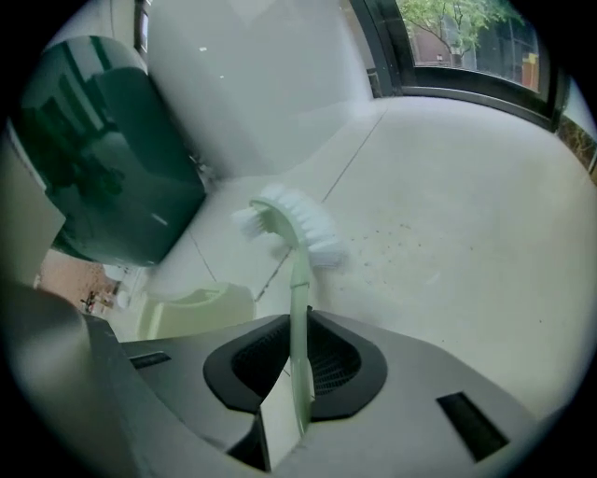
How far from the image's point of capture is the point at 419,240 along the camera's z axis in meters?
0.134

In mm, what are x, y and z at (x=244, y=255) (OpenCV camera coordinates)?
(-95, 34, 250)

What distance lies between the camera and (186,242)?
428 mm

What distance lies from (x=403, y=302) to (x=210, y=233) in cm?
43.6

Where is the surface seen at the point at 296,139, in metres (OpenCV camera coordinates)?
(0.000, -0.254, 0.325)

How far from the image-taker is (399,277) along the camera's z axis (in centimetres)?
12.7

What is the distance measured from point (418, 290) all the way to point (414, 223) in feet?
0.273

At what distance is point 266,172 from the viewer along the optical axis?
0.383 metres

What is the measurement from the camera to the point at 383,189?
0.192 m

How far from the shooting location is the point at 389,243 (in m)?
0.150

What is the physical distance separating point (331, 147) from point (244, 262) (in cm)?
35.3

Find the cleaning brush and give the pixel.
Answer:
[299,233]

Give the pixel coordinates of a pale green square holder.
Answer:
(196,314)

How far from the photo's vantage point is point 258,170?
1.305 feet

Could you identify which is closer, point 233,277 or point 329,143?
point 233,277

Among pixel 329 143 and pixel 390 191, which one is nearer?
pixel 390 191

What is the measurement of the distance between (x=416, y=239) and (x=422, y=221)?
0.093ft

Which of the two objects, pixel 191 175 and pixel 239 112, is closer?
pixel 239 112

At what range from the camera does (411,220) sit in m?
0.150
